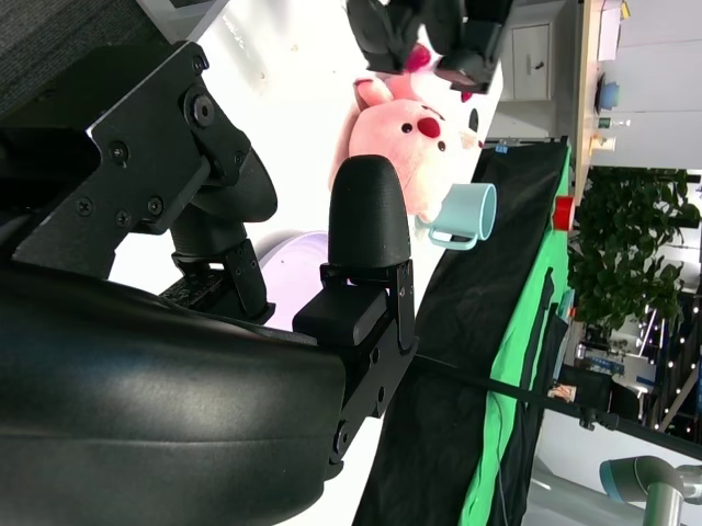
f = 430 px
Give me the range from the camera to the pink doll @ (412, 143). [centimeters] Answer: 42.8cm.
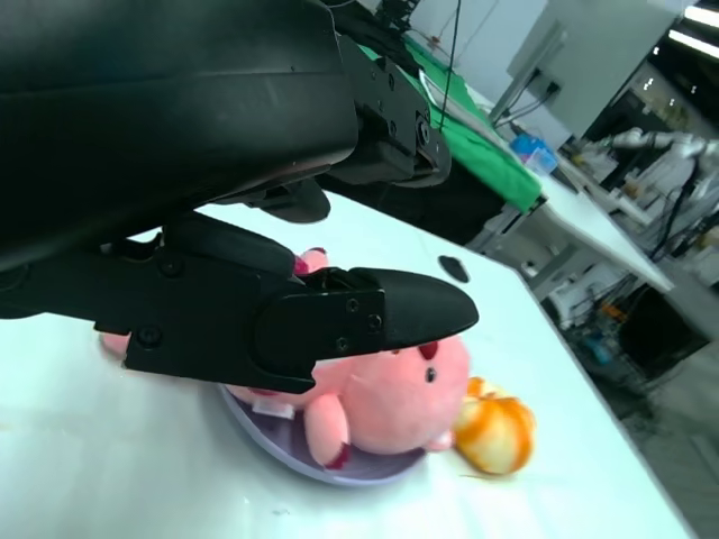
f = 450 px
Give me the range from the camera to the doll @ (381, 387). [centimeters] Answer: 28.4cm.
